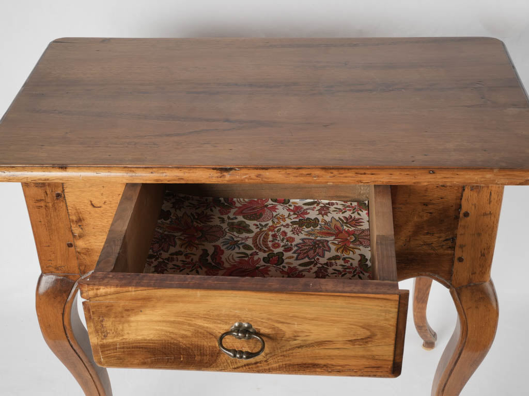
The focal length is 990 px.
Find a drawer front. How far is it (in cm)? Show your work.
Position in the image: (272, 318)
Endpoints: (87, 324), (402, 334)
Size in pixels = sqrt((402 - 87)^2 + (334 - 324)^2) = 315 px
Physical size ≈ 41.3 cm
Distance from the camera = focal length * physical size / size in pixels = 990 * 41.3 / 315 = 129.8 cm
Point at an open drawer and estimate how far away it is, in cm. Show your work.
Position in the image: (249, 282)
Endpoints: (82, 282), (408, 292)
Size in pixels = sqrt((408 - 82)^2 + (292 - 282)^2) = 326 px
Physical size ≈ 43.7 cm
Distance from the camera = focal length * physical size / size in pixels = 990 * 43.7 / 326 = 132.7 cm
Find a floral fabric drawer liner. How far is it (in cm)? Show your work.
Position in the image: (262, 238)
Endpoints: (154, 235), (370, 242)
Size in pixels = sqrt((370 - 154)^2 + (242 - 235)^2) = 216 px
Physical size ≈ 34.4 cm
Distance from the camera = focal length * physical size / size in pixels = 990 * 34.4 / 216 = 157.7 cm
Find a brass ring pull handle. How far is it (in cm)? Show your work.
Position in the image: (241, 334)
Endpoints: (218, 340), (264, 341)
Size in pixels = sqrt((264 - 218)^2 + (341 - 340)^2) = 46 px
Physical size ≈ 6.0 cm
Distance from the camera = focal length * physical size / size in pixels = 990 * 6.0 / 46 = 129.1 cm
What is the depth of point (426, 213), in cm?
147.2
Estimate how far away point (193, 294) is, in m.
1.265
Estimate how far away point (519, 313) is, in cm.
208.4
